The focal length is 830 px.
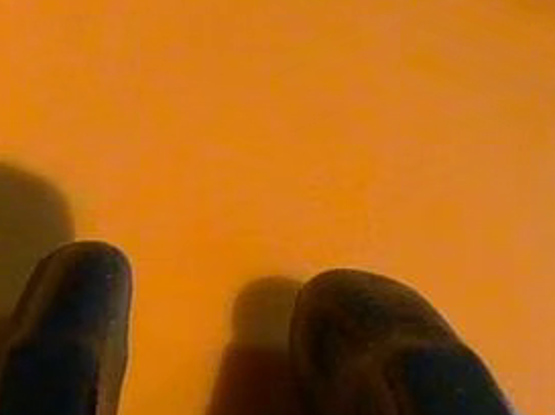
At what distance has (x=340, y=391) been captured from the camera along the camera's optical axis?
8.3 cm

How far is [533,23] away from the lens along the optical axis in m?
0.160

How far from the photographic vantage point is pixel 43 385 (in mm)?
68

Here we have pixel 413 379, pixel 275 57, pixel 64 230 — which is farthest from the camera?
pixel 275 57

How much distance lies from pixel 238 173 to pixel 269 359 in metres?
0.030

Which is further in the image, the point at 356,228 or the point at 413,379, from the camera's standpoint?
the point at 356,228

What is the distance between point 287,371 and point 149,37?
0.197 feet

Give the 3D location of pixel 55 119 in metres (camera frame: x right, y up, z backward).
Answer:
(-0.033, 0.013, -0.118)

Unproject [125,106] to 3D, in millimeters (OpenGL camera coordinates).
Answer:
(-23, 15, -125)

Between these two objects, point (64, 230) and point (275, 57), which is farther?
point (275, 57)

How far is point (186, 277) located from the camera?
11.2cm

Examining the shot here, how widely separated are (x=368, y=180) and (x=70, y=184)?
46 mm

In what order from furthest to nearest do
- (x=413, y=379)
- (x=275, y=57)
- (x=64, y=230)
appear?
(x=275, y=57), (x=64, y=230), (x=413, y=379)

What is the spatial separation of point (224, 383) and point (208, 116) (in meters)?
0.044

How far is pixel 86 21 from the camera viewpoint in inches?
5.15

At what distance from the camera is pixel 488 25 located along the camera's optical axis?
0.516 feet

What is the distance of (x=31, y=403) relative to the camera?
0.215ft

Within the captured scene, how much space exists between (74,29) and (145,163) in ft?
0.088

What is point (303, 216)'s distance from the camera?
12.3 cm

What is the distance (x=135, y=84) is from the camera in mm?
128

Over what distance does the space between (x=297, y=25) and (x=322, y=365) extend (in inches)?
2.94

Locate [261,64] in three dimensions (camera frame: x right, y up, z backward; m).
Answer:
(-0.003, 0.024, -0.138)

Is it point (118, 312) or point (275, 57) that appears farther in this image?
point (275, 57)
